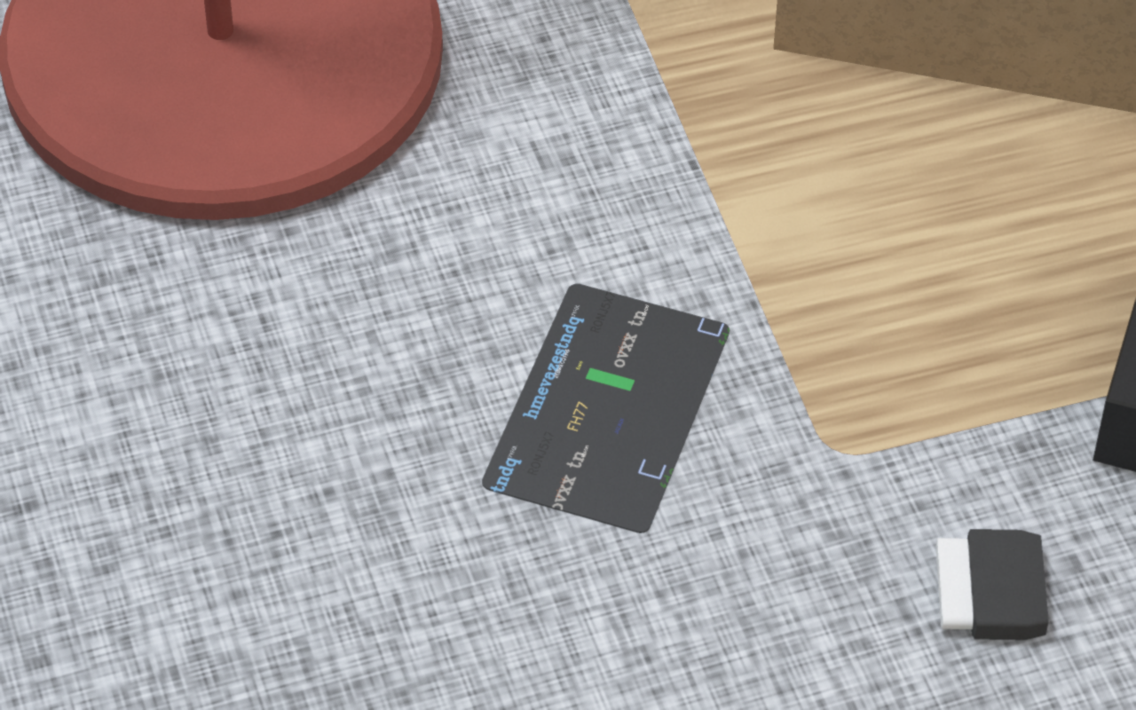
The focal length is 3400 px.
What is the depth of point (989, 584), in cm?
100.6
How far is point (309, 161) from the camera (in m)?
1.10
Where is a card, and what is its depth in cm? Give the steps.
Position in the image: (607, 408)
Opposite edges: (529, 375), (685, 438)
Size in the image = √((685 - 529)² + (438 - 375)²) = 168 px
True size ≈ 5.4 cm
Depth = focal length · true size / size in the image = 3400 · 5.4 / 168 = 109.3 cm
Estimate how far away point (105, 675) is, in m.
0.99
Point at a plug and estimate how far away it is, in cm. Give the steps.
Position in the image: (993, 584)
Opposite edges: (939, 588), (1044, 581)
Size in the image = √((1044 - 939)² + (588 - 581)²) = 105 px
True size ≈ 3.1 cm
Depth = focal length · true size / size in the image = 3400 · 3.1 / 105 = 100.4 cm
